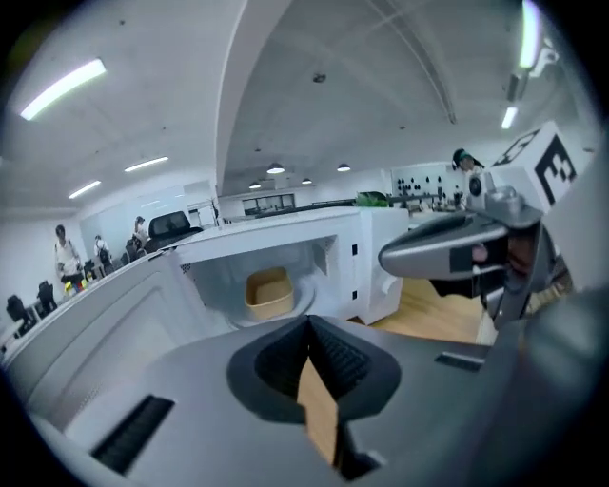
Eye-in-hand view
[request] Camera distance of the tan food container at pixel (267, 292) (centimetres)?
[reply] 38.6 centimetres.
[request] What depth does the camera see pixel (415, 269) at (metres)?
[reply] 0.099 metres.
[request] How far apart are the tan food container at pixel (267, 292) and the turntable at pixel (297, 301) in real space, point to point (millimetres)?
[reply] 99 millimetres.
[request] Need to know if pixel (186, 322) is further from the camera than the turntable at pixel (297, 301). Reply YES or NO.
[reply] NO.
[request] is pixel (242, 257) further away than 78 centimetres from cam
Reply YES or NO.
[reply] NO.
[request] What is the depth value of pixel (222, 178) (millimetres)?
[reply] 3502 millimetres.
